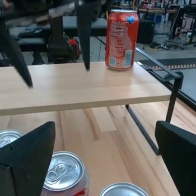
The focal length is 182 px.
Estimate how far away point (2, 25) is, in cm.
21.4
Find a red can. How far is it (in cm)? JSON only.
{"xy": [122, 40], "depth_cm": 36.9}
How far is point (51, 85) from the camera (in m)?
0.346
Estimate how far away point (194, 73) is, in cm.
298.3
